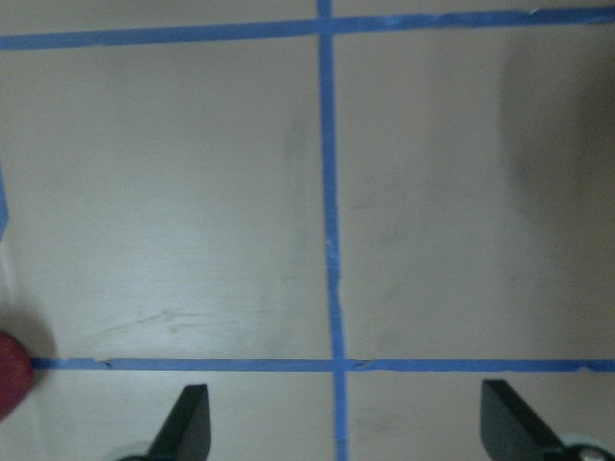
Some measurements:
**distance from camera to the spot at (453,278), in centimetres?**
31.4 centimetres

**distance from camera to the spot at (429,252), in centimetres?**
31.2 centimetres

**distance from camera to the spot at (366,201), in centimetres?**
30.7 centimetres

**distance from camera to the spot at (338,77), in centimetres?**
29.2 centimetres

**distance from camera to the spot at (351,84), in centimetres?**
29.2 centimetres

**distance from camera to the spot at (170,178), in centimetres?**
31.3 centimetres

